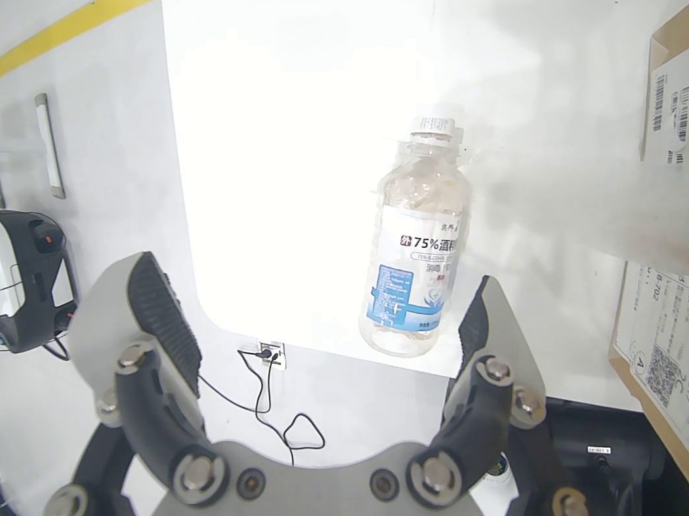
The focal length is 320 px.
### How wide is the bottle at (424, 196), so I know how far to open the claw, in mm?
Roughly 58 mm

### How wide is the blue-and-white label at (418, 244), so I know how far to open the claw, in mm?
Roughly 54 mm

### Give me the longest visible dimension of the bottle at (424, 196). [mm]
Roughly 177 mm

